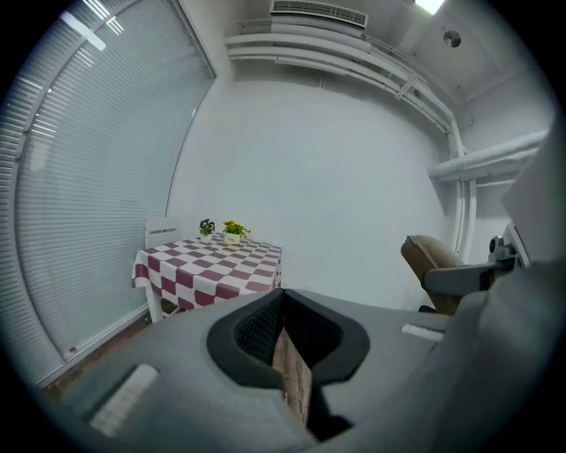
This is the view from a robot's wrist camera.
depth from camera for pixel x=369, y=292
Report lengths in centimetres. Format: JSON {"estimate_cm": 126.8}
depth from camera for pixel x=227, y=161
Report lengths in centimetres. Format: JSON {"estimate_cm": 117.0}
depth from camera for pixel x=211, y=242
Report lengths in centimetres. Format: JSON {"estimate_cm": 83.0}
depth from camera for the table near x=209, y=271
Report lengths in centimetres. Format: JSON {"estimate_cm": 47.3}
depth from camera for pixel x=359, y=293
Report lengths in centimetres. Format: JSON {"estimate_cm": 126.7}
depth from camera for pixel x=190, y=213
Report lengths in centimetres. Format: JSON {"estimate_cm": 119.1}
